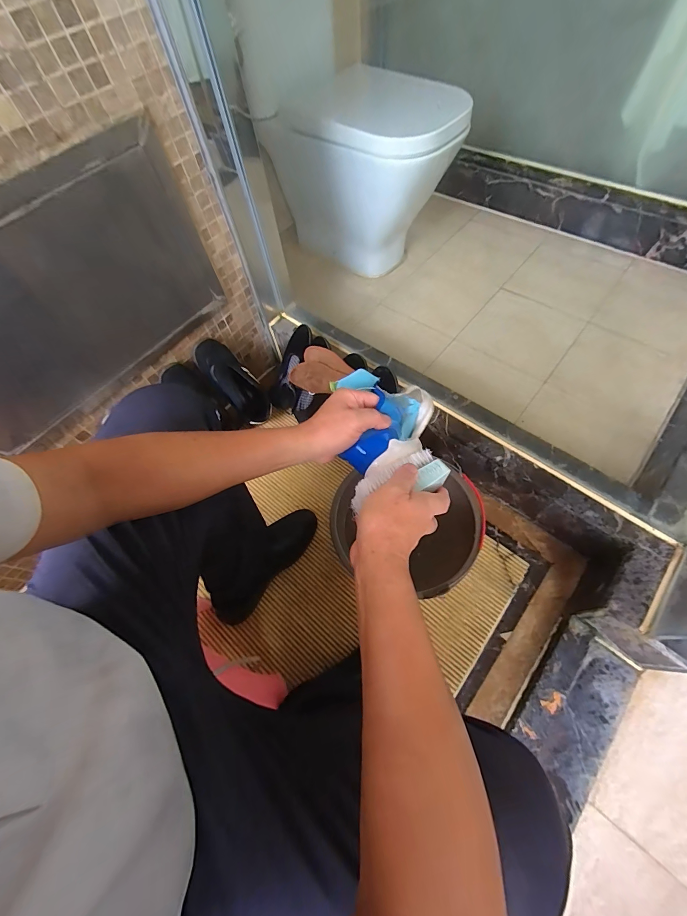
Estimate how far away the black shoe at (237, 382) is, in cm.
89.2
